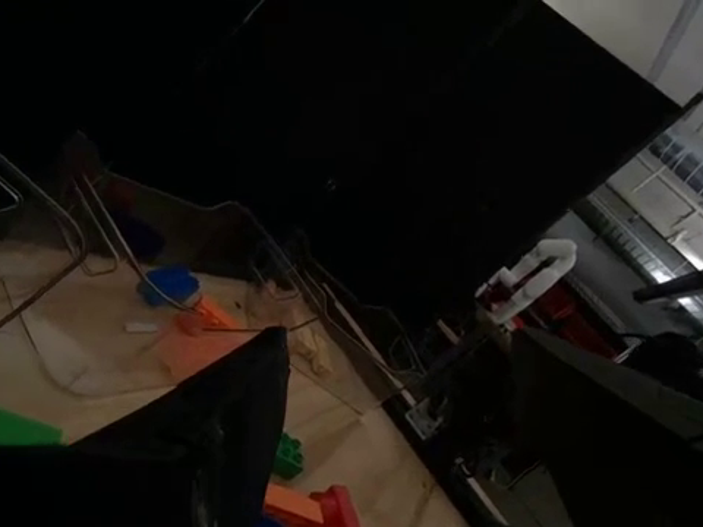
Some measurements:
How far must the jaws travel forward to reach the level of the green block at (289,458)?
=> 25.1 centimetres
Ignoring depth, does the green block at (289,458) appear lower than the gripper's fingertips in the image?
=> Yes
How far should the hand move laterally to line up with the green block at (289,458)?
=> Left: 7.8 centimetres
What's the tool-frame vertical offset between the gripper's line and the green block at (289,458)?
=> Down: 25.7 centimetres
